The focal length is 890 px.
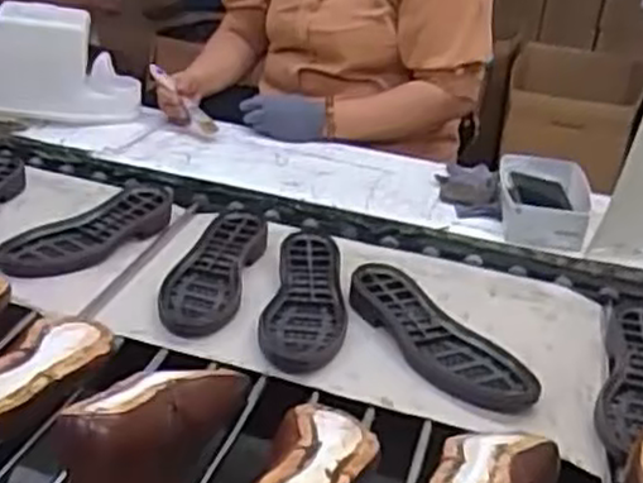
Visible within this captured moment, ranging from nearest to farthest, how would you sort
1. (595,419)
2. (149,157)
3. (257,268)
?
1. (595,419)
2. (257,268)
3. (149,157)

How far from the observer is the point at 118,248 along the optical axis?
46.32 inches

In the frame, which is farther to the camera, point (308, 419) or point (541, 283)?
point (541, 283)

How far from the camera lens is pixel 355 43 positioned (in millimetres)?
1564

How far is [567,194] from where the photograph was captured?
53.09 inches

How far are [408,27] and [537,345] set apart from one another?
0.668m

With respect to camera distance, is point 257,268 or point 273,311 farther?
point 257,268

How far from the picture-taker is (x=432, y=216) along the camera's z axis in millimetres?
1295

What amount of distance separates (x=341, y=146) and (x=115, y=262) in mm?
519

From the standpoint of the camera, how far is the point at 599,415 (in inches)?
37.49

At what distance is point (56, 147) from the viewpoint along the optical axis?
1.409m

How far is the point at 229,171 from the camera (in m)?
1.376

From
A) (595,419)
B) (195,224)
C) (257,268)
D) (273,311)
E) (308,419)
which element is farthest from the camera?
(195,224)

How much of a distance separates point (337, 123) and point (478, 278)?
48.0cm

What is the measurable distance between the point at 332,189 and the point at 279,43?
1.442 feet

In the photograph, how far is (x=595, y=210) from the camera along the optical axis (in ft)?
4.180

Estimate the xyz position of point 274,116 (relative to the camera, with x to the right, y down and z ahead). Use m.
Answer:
(-0.081, -0.215, 1.535)

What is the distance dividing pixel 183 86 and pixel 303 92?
236mm

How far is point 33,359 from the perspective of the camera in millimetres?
821

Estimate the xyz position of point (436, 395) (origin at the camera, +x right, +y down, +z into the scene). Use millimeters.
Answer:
(119, 161, 953)

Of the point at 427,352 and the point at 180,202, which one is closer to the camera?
the point at 427,352

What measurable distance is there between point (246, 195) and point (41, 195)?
0.312 metres

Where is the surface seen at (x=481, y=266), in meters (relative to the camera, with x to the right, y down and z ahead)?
(0.217, 0.033, 1.242)
